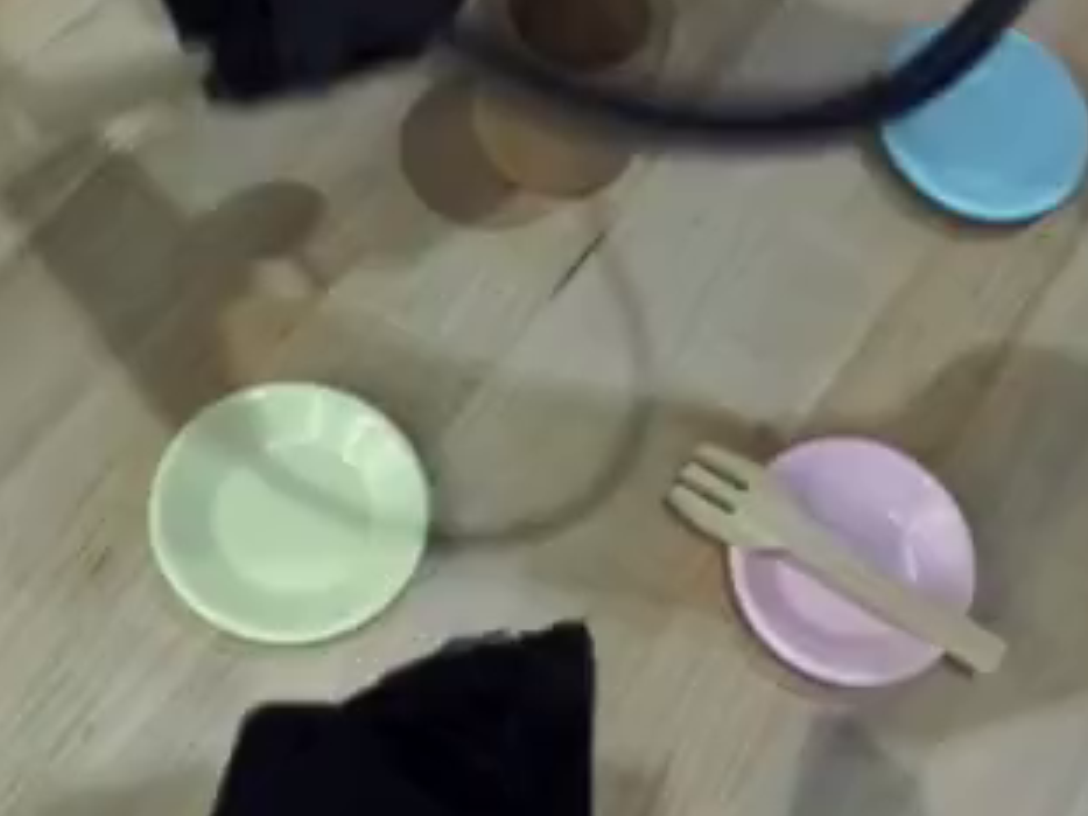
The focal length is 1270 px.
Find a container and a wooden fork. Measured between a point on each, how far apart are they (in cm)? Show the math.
Container: at (564, 15), depth ≈ 40.0 cm
Wooden fork: at (837, 558), depth ≈ 38.8 cm
Difference in the image plane ≈ 18.9 cm
Depth difference = 40.0 - 38.8 = 1.2 cm
Total distance = sqrt(difference in the image plane^2 + depth difference^2) = sqrt(18.9^2 + 1.2^2) = 18.9 cm
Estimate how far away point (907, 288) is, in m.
0.436
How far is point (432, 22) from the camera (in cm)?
27.2
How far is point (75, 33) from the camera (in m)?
0.411
